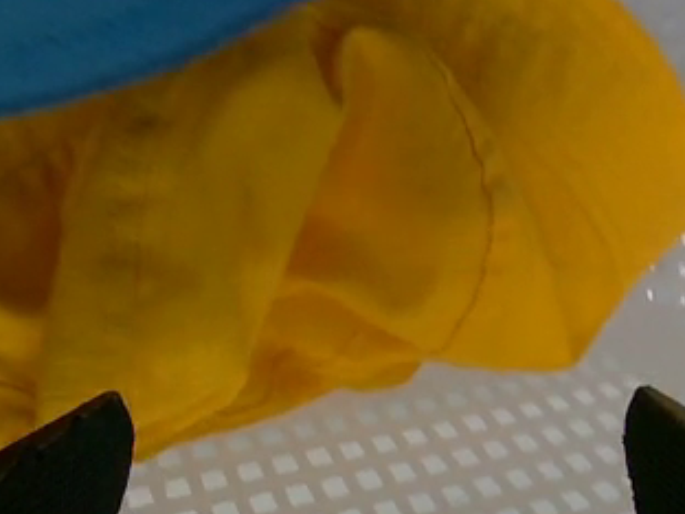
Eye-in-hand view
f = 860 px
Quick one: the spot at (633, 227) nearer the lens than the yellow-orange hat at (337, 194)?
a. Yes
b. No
b
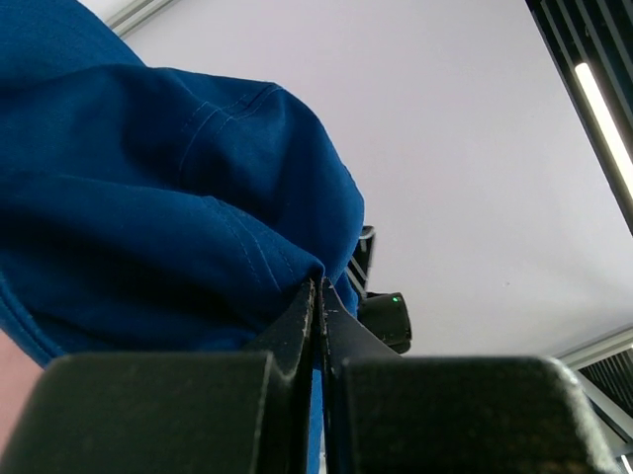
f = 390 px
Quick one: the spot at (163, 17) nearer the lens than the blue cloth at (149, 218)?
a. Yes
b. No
b
